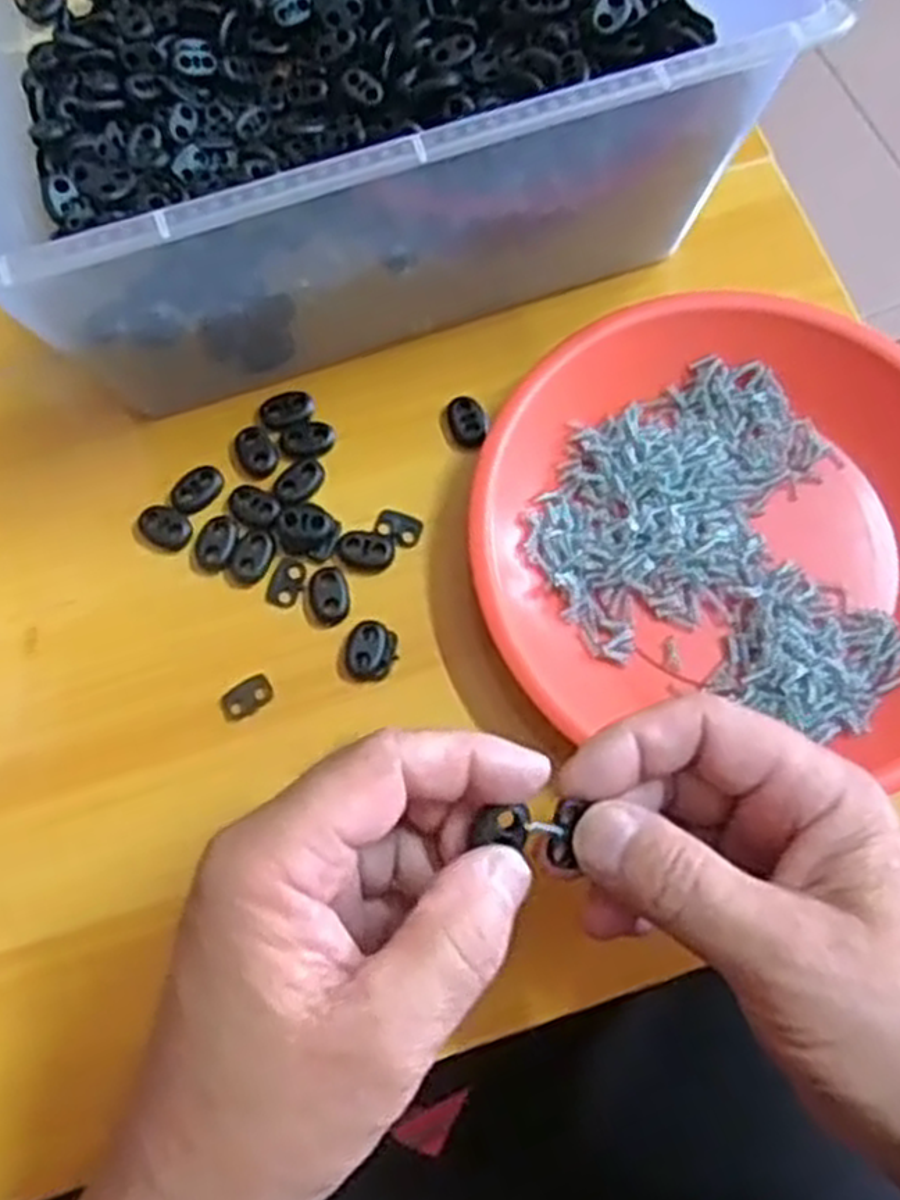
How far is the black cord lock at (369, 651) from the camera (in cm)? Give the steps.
Edge pixels: (369, 620), (369, 683)
Real span ~ 2.3 cm
Apparent span = 683 - 620 = 63 px
Focal length ~ 1040 px
Depth = focal length * real span / apparent span = 1040 * 2.3 / 63 = 38.0 cm
